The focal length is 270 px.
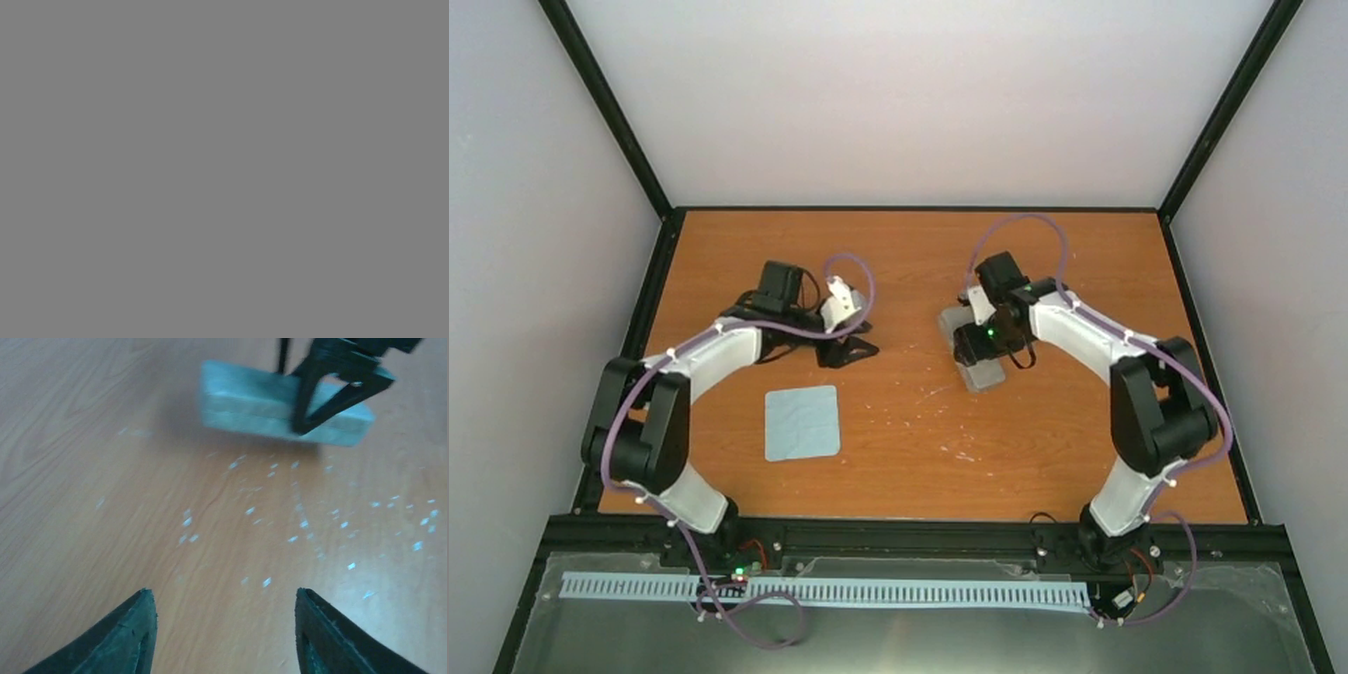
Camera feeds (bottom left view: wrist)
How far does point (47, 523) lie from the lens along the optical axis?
0.227 metres

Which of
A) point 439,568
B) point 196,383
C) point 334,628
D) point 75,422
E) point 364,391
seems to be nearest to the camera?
point 334,628

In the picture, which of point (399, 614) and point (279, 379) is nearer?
point (399, 614)

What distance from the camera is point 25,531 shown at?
0.221 meters

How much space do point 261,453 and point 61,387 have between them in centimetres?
24.6

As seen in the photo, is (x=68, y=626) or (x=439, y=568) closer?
(x=68, y=626)

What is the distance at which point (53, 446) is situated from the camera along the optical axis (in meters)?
0.270

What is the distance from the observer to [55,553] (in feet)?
0.703

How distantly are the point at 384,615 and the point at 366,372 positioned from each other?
18.6 centimetres

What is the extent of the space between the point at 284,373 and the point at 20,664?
31.4 cm

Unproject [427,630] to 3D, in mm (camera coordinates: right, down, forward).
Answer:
(165, 98, 216)

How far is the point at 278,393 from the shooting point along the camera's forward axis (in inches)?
9.40

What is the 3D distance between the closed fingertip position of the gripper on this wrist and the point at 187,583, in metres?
0.125

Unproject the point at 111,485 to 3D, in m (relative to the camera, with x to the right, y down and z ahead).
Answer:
(-0.102, -0.020, 0.254)

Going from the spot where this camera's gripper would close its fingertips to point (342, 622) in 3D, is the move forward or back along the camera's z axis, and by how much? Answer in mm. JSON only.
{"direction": "back", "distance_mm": 26}

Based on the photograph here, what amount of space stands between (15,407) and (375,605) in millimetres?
401

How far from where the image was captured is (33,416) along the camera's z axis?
0.288 m

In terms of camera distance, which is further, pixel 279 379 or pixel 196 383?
pixel 196 383

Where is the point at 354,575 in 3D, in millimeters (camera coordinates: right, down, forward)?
(115, 59, 234)

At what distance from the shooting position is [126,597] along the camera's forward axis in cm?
20.3

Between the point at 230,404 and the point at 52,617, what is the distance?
209mm

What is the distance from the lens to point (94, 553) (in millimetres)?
218

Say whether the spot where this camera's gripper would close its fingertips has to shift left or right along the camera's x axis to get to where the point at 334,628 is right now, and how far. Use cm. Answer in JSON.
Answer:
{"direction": "right", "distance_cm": 2.7}

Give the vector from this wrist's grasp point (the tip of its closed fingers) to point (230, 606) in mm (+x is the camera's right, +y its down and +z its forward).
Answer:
(6, 41, 114)

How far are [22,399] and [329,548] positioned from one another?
0.357 m

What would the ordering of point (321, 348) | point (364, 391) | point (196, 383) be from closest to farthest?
point (321, 348), point (364, 391), point (196, 383)

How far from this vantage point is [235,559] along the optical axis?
0.754 feet
